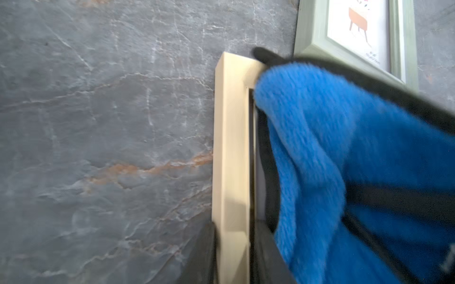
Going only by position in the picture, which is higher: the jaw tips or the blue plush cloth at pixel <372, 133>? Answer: the blue plush cloth at pixel <372, 133>
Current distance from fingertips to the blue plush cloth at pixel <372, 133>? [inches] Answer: 3.5 inches
